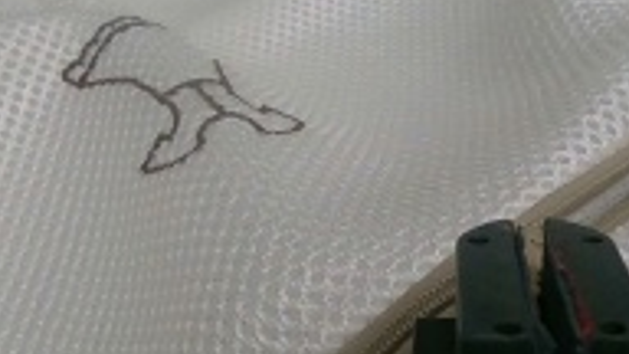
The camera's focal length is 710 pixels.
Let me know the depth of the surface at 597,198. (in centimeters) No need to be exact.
about 17 centimeters

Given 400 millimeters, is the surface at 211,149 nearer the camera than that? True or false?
true

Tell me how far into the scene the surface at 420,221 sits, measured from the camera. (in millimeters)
about 173 millimeters

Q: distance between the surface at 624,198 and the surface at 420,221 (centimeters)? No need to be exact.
about 5 centimeters

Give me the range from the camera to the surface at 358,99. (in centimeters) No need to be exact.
about 25 centimeters

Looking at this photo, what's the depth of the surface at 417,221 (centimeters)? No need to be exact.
about 17 centimeters

